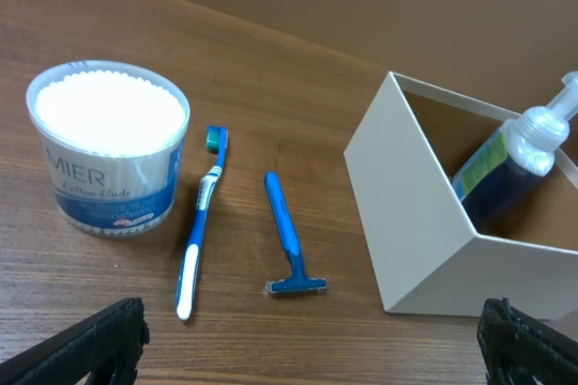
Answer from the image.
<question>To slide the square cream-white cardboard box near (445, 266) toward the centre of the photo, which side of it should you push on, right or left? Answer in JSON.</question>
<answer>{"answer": "right"}</answer>
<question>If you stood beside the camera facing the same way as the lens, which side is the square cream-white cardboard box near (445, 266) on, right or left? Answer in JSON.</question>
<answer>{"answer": "right"}</answer>
